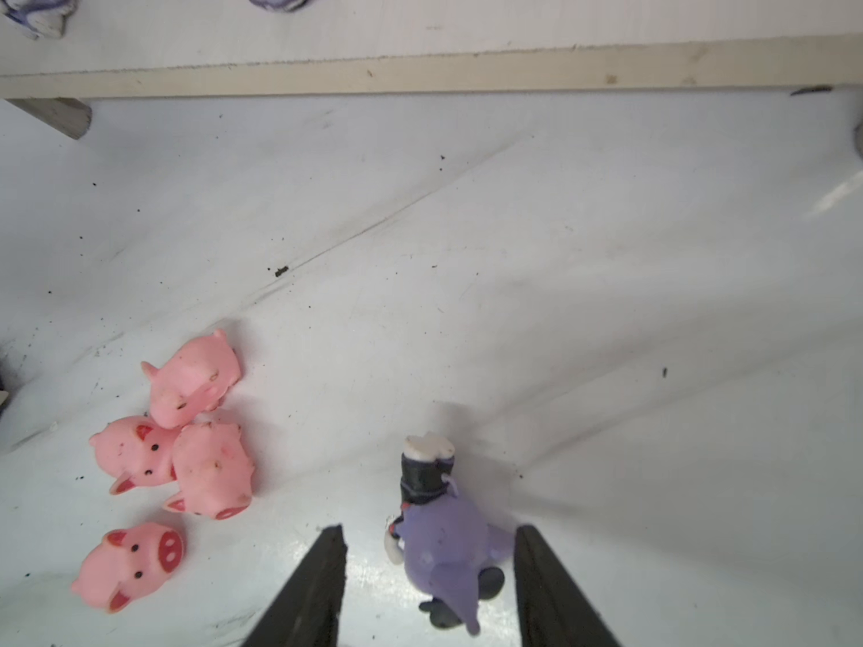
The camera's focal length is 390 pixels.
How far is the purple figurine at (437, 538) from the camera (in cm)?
14.2
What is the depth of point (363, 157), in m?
0.21
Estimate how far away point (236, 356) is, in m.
0.20
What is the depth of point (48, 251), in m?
0.27
